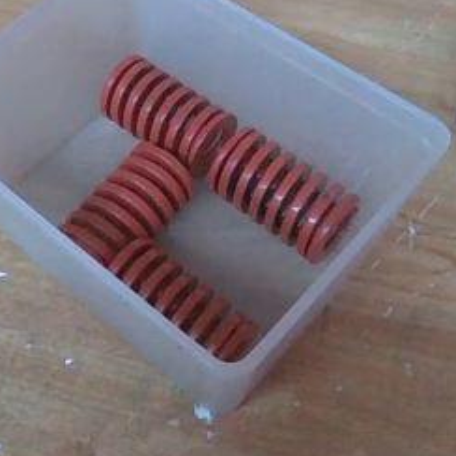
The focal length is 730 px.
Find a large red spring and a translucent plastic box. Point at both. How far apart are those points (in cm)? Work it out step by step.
Large red spring: pixel (152, 103), depth ≈ 28.8 cm
Translucent plastic box: pixel (14, 120), depth ≈ 28.4 cm
Difference across the image ≈ 5.5 cm
Depth difference = 28.8 - 28.4 = 0.4 cm
Distance = sqrt(difference across the image^2 + depth difference^2) = sqrt(5.5^2 + 0.4^2) = 5.5 cm
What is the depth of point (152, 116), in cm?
29.0
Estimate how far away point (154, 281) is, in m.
0.248
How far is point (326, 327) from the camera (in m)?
0.267
